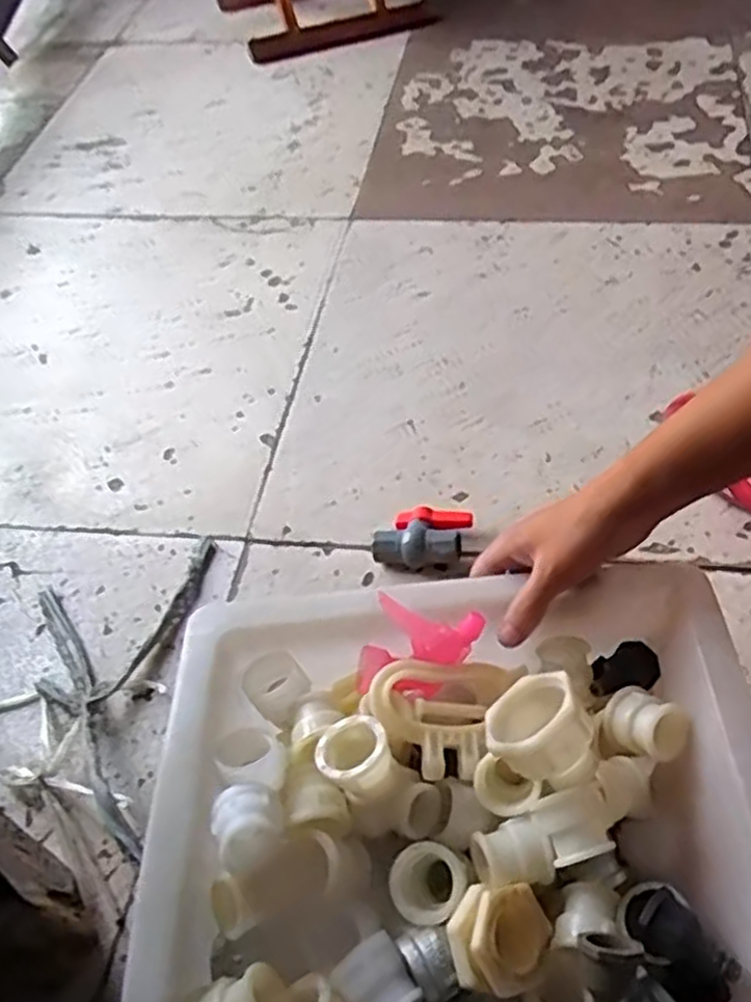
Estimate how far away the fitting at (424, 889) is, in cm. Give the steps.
Opposite edges: (426, 840), (426, 928)
True span ≈ 5.0 cm
Span in pixels = 928 − 840 = 88 px
Focal length ≈ 780 px
Distance from the camera = focal length × true span / span in pixels = 780 × 5.0 / 88 = 44.3 cm
